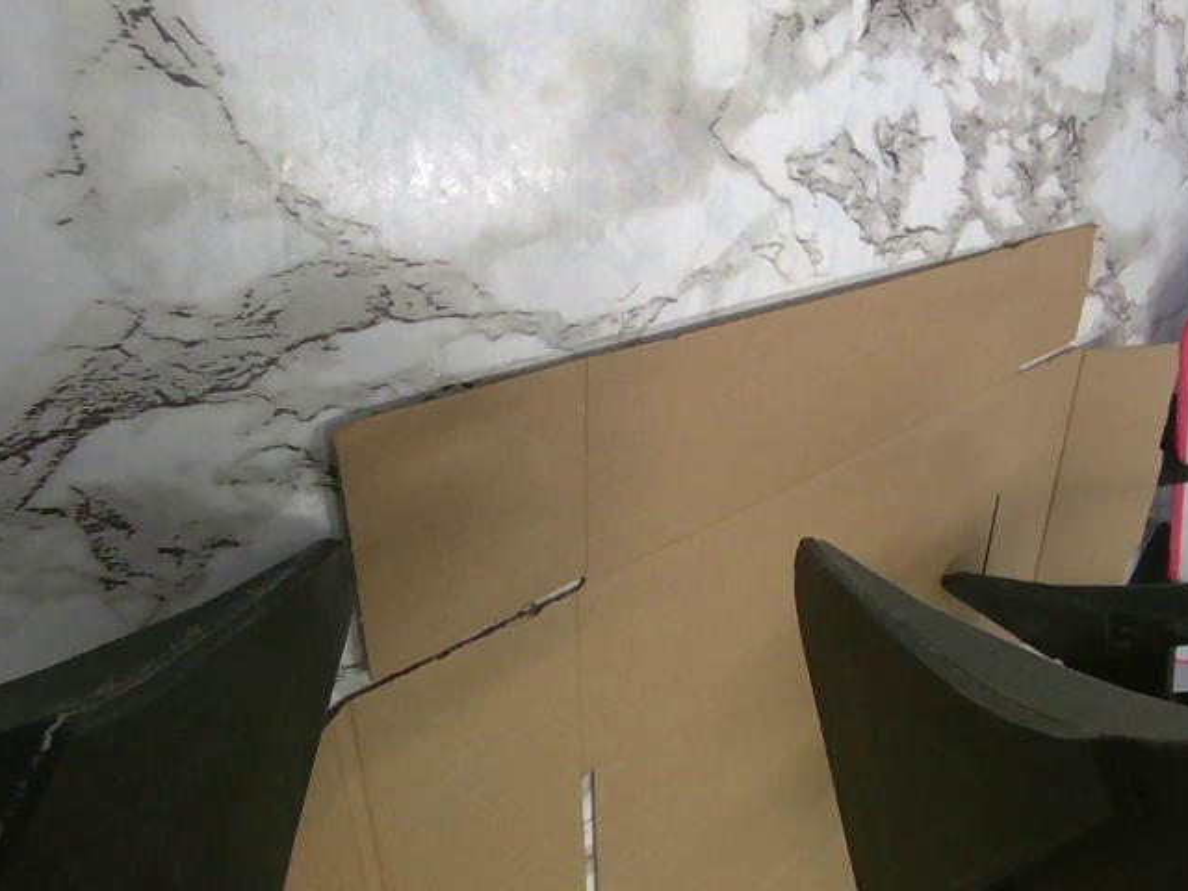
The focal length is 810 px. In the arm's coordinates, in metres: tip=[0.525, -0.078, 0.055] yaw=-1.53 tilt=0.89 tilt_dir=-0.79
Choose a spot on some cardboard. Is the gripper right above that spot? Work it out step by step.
Cardboard: pixel (836, 418)
Where the gripper would land: (472, 507)
Gap right in the image: about 0.138 m
Gap up in the image: about -0.007 m (measured parallel to the ground, though from here the point appears above the landing spot)
Image right, in the arm's axes = (cos(yaw), sin(yaw)) = (cos(-1.53), sin(-1.53)) = (0.041, -0.999)
Image up, in the arm's axes = (-sin(yaw), cos(yaw)) = (0.999, 0.041)
Move = gap right * image right + gap up * image up = 0.138 * (0.041, -0.999) + (-0.007) * (0.999, 0.041) = (-0.001, -0.138) m
Goal = tip + move = (0.525, -0.078) + (-0.001, -0.138) = (0.524, -0.216) m
Distance to move = sqrt((-0.001)^2 + (-0.138)^2) = 0.138 m
Lined up (within 0.02 m)? 0.138 >= 0.02, so no
